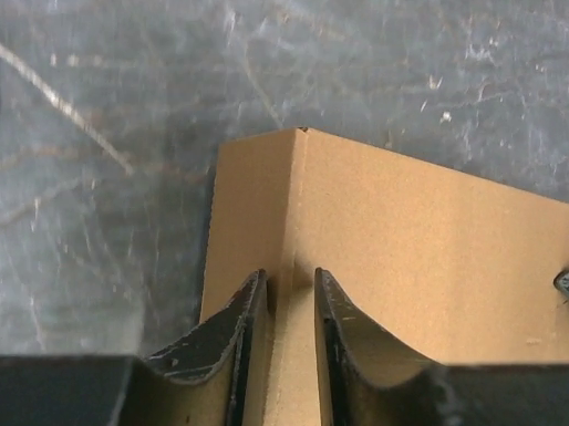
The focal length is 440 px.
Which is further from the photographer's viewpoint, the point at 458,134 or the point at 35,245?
the point at 458,134

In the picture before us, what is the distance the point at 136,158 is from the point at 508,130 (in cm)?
27.6

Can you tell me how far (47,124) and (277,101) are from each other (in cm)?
10.8

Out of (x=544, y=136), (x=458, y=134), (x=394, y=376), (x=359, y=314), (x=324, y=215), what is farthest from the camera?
(x=544, y=136)

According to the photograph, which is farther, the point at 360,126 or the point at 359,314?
the point at 360,126

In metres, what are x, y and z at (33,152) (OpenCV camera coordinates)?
(-0.100, -0.024, 0.176)

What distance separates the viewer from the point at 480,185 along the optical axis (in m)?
0.208

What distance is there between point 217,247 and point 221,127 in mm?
65

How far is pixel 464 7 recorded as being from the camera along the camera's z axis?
0.980ft

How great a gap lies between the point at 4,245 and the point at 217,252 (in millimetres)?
83

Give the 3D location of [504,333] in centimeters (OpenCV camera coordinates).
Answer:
(12.0, 6.6, 23.0)

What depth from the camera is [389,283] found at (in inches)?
6.89

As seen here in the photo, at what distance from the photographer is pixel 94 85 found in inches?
7.33

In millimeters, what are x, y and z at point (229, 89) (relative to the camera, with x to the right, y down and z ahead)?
(-27, -61, 216)

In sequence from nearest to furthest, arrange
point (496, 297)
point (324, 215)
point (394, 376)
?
point (394, 376) < point (324, 215) < point (496, 297)

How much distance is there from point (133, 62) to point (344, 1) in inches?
5.00

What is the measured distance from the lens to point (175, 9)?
20.2 cm

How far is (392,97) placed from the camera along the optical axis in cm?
26.9

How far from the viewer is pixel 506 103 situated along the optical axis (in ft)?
1.070

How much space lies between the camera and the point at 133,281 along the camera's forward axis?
196mm

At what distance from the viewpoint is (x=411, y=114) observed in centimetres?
27.7

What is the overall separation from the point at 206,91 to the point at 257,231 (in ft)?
0.290

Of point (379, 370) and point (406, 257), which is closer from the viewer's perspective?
point (379, 370)
